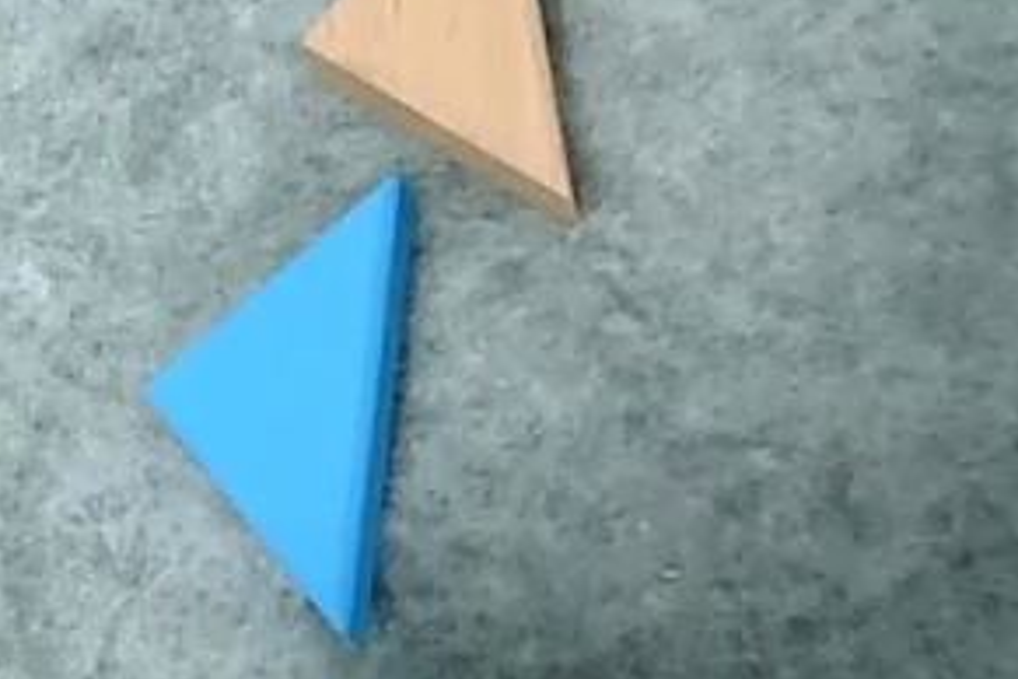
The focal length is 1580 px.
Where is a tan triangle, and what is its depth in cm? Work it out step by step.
Location: (435, 36)
Endpoints: (306, 52), (540, 10)
Span in pixels = sqrt((540 - 306)^2 + (52 - 10)^2) = 238 px
True span ≈ 2.5 cm
Distance from the camera = focal length * true span / span in pixels = 1580 * 2.5 / 238 = 16.6 cm
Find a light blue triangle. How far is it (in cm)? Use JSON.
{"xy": [281, 397], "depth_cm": 16.2}
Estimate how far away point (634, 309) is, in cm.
15.8
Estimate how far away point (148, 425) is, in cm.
17.3
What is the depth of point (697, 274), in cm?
15.7
